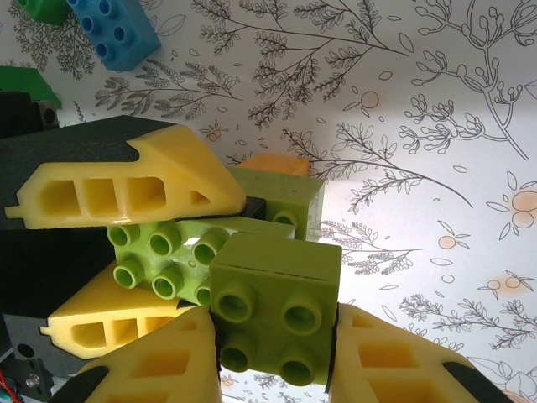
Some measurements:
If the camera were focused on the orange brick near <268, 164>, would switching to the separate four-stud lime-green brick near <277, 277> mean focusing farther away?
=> No.
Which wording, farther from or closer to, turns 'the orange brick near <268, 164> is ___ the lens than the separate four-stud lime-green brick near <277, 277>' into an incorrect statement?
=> Closer to.
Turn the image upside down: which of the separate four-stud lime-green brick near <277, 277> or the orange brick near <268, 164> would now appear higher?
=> The separate four-stud lime-green brick.
